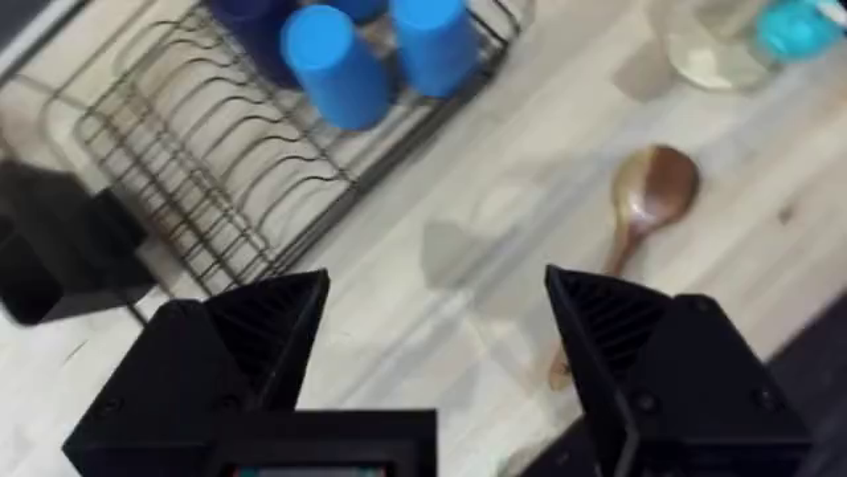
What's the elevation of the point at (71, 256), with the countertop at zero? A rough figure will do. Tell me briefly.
Its height is 11 centimeters.
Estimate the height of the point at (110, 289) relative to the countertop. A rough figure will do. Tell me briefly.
Its height is 9 centimeters.
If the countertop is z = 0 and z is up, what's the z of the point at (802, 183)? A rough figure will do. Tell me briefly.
It's 0 centimeters up.
